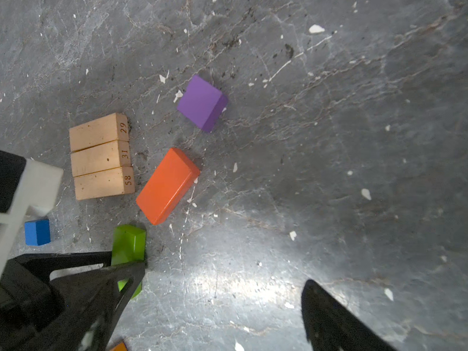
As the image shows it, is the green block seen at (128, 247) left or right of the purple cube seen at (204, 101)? Left.
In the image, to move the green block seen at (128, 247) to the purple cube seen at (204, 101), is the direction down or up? Up.
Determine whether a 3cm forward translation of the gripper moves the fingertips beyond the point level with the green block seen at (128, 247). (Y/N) N.
